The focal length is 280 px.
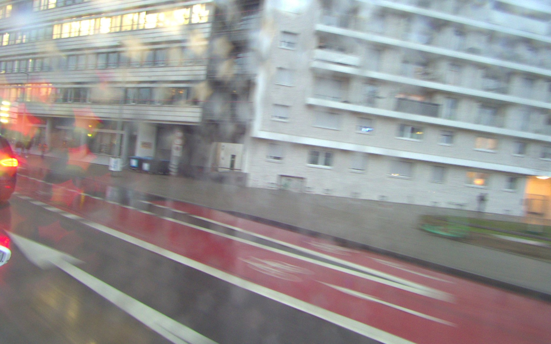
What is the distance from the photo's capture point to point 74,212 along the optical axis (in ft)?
23.3

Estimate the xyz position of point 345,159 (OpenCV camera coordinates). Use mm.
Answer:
(5767, -1657, 23632)

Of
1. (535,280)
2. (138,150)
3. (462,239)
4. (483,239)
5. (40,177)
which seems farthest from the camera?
(40,177)

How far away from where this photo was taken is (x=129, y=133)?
26507 millimetres

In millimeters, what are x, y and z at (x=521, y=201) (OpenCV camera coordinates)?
(22473, 1899, 26029)

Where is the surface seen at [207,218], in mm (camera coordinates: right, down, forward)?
(-2160, 1156, 8839)

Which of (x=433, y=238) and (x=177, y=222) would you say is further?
(x=177, y=222)

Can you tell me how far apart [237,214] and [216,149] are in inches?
1543

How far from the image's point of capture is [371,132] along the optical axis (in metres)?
23.6

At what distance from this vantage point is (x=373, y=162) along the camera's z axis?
78.8 feet

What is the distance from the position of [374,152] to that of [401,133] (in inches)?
118

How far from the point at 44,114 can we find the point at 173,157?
17765 mm

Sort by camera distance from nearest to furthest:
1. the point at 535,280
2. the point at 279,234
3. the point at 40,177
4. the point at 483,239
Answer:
the point at 535,280 < the point at 483,239 < the point at 279,234 < the point at 40,177

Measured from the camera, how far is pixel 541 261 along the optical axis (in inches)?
288

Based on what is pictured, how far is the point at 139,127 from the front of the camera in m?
26.9

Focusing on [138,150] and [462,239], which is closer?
[462,239]

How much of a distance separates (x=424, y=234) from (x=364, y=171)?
49.0 feet

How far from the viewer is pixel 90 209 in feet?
26.2

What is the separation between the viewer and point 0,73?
33776mm

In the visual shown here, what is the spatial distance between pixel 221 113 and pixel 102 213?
1780 cm

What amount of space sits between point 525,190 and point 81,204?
3370 centimetres

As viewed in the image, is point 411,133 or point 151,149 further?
point 151,149

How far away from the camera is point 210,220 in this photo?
8.50m
